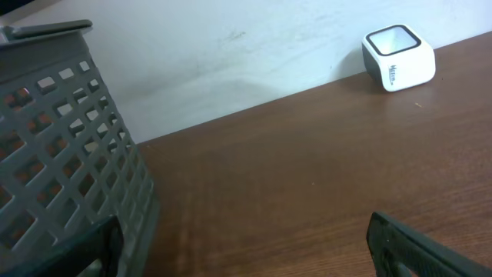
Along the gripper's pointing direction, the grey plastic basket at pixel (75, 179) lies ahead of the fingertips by 123 mm.
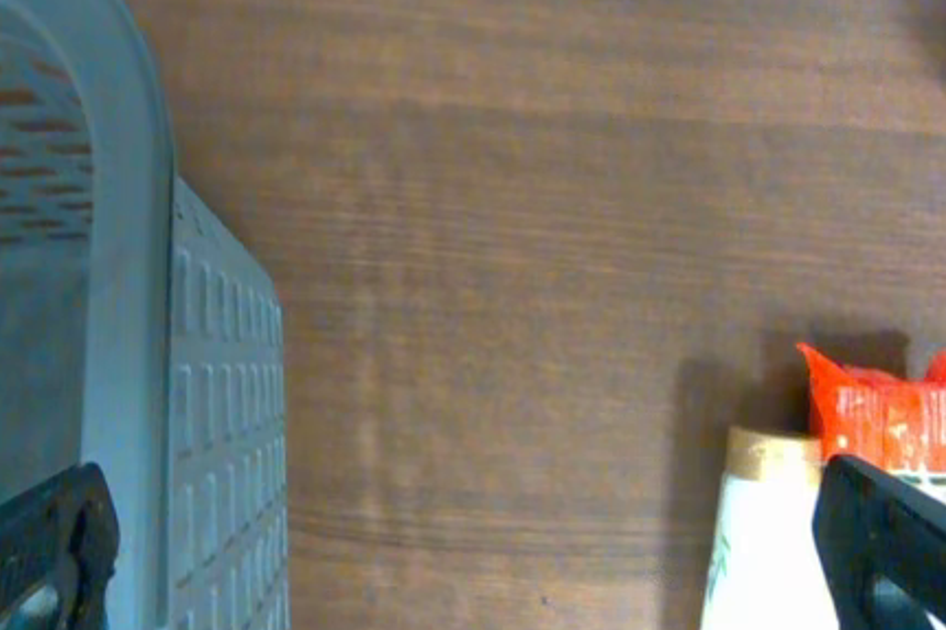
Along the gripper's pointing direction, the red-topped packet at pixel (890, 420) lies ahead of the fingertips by 228 mm.
